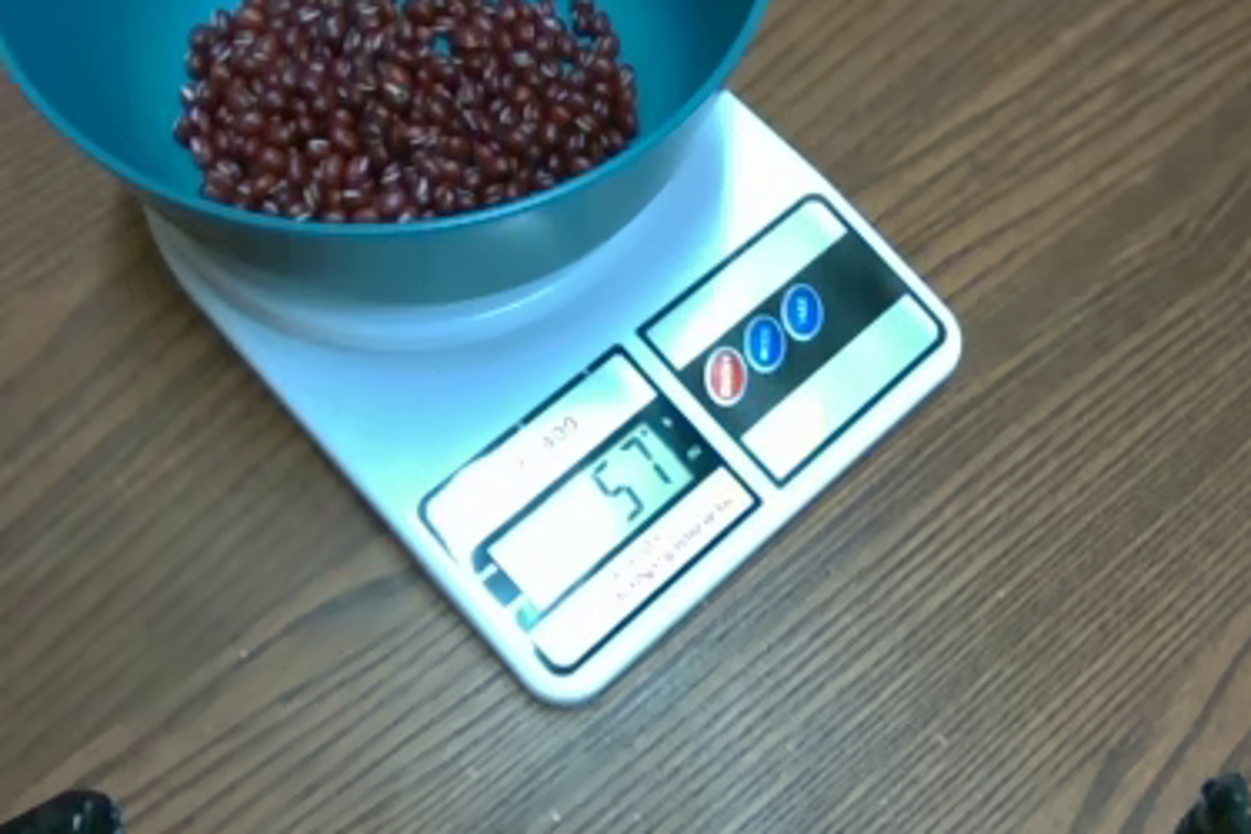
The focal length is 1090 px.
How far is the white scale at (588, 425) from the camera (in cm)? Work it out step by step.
Physical size ≈ 14.9 cm
Edges: (349, 476), (760, 124)
Size in the image = √((760 − 349)² + (476 − 124)²) = 541 px
Distance = focal length × physical size ÷ size in the image = 1090 × 14.9 ÷ 541 = 30.0 cm
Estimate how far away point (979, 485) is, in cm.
29.8
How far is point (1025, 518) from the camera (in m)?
0.296
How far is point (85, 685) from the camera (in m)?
0.263
